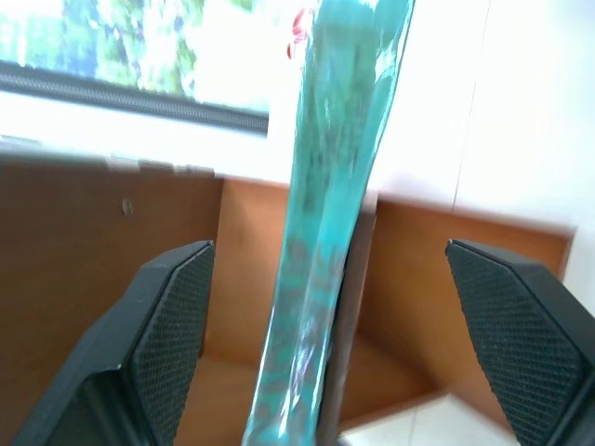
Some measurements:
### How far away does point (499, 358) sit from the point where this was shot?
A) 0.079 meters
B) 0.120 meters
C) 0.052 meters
A) 0.079 meters

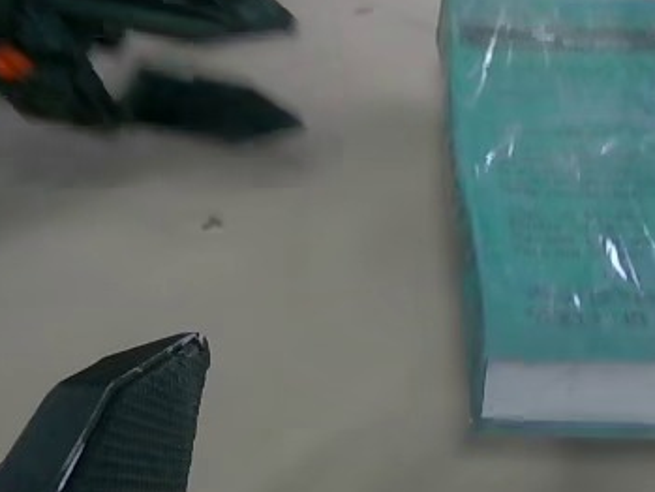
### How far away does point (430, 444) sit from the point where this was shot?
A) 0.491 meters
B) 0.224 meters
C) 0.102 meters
B) 0.224 meters

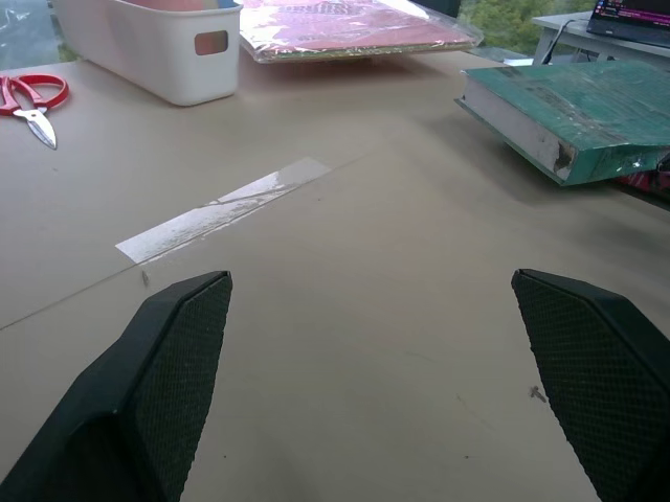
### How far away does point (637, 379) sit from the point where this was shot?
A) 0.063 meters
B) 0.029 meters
A) 0.063 meters

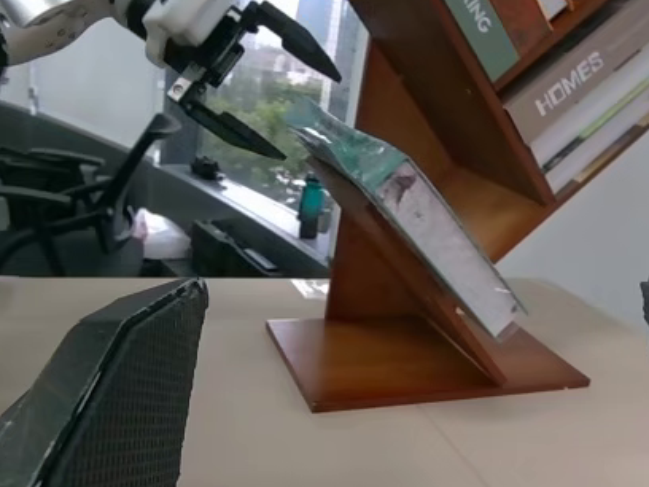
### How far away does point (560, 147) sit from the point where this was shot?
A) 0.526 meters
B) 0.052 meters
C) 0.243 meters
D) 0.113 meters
A) 0.526 meters

